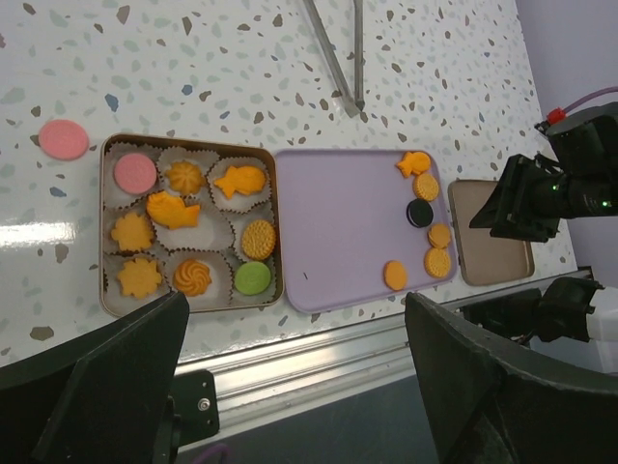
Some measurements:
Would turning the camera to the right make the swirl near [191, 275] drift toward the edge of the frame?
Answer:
yes
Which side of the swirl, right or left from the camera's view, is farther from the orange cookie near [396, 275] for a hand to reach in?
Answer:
left
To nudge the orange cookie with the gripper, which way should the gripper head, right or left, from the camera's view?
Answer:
right
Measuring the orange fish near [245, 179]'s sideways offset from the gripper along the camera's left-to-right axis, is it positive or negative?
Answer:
negative
